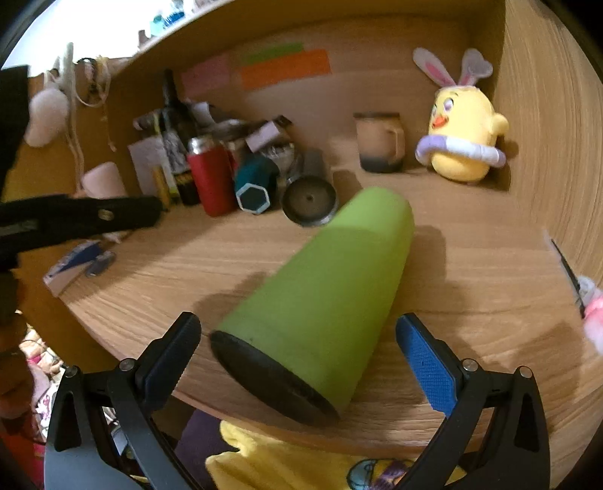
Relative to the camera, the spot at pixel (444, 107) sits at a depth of 10.8 inches.
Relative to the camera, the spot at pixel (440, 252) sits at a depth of 7.5 inches.
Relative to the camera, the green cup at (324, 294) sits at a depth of 3.7 inches.
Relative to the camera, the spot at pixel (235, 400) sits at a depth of 4.4 inches.
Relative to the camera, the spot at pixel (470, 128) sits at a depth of 9.5 inches.
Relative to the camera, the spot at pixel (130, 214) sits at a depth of 4.0 inches.
